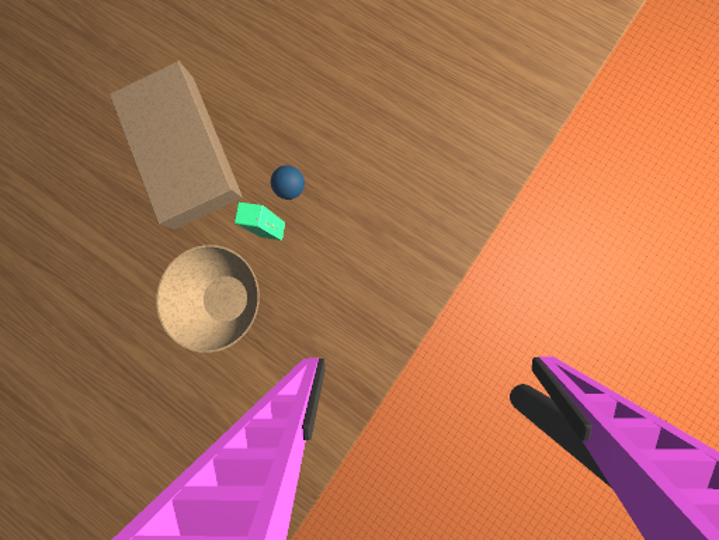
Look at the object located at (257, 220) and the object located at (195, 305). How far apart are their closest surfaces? 24 mm
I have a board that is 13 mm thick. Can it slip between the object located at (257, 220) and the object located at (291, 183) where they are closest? yes
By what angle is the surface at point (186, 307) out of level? 54°
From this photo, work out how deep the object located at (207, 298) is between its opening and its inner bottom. 39 mm
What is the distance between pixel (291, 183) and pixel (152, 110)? 176 mm
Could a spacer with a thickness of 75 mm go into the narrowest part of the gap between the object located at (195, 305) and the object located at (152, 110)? no
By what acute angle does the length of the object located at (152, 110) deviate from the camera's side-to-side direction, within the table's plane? 66°
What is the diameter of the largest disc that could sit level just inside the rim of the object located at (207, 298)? 100 mm
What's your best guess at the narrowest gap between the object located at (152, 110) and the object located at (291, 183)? 39 mm
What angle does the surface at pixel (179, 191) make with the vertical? 90°
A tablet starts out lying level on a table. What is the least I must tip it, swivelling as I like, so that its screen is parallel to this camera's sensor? 7°
